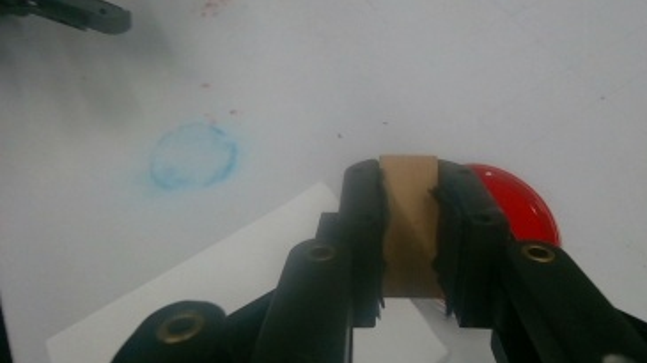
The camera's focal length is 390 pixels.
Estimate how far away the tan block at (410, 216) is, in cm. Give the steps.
True size ≈ 3.5 cm
Edge pixels: (408, 156), (413, 295)
Apparent size = sqrt((413 - 408)^2 + (295 - 156)^2) = 139 px
Distance = focal length * true size / apparent size = 390 * 3.5 / 139 = 9.8 cm
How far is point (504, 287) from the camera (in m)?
0.072
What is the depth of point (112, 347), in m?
0.172
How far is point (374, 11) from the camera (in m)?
0.280
